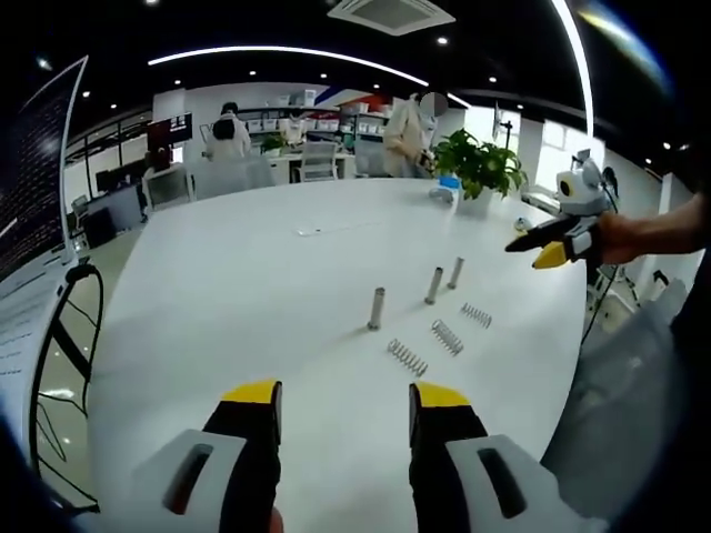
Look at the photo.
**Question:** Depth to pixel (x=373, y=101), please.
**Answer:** 190.1 in

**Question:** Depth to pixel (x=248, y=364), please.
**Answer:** 9.0 in

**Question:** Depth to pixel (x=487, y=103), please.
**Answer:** 152.8 in

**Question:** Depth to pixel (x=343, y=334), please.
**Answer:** 11.0 in

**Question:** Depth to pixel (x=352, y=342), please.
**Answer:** 10.6 in

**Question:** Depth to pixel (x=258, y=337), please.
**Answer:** 10.4 in

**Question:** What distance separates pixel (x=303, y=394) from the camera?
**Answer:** 8.1 in

